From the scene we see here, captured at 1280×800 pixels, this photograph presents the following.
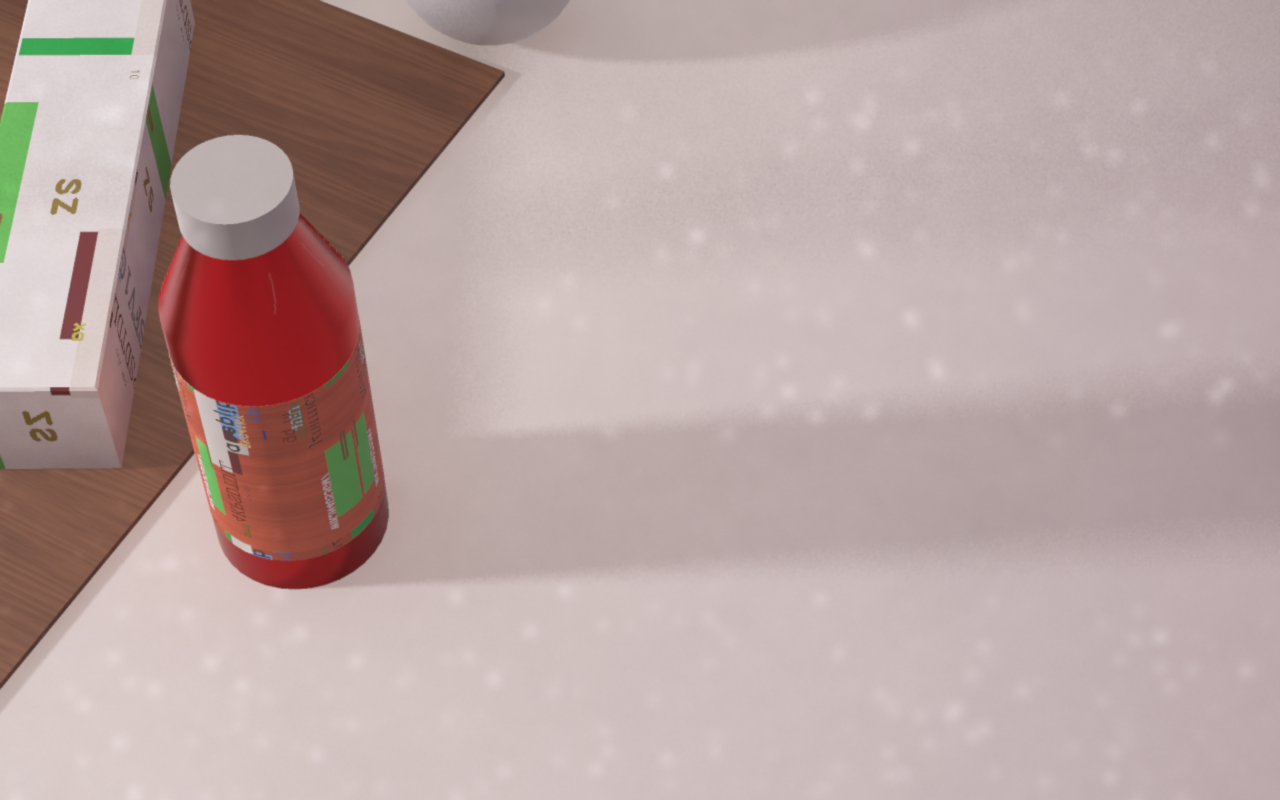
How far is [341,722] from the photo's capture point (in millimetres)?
639

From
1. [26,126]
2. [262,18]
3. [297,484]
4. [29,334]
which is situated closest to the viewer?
[297,484]

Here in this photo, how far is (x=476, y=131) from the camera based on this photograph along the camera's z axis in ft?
2.553

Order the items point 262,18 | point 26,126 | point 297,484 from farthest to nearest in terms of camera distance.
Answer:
point 262,18 → point 26,126 → point 297,484

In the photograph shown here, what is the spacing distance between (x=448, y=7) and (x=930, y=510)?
0.234 metres

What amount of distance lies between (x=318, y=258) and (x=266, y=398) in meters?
0.039

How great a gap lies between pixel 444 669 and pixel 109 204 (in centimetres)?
18.0

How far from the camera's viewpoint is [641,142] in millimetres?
775

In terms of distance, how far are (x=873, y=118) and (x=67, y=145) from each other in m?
0.265

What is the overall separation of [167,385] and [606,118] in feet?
0.581

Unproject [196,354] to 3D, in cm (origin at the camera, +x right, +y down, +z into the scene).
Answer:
(-11.3, -1.2, 58.8)

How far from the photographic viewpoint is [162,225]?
750 mm

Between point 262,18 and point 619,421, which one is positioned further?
point 262,18

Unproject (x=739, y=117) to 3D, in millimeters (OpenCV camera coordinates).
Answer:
(34, -95, 781)

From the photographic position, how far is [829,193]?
29.91 inches

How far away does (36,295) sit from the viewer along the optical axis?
68.0 centimetres

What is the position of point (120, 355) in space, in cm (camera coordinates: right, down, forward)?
(-15.5, -1.3, 68.9)

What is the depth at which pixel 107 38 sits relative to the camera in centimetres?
74.7

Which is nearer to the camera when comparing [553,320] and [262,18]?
[553,320]

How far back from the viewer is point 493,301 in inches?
28.82

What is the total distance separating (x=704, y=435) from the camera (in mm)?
699

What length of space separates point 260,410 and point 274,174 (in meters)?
0.066
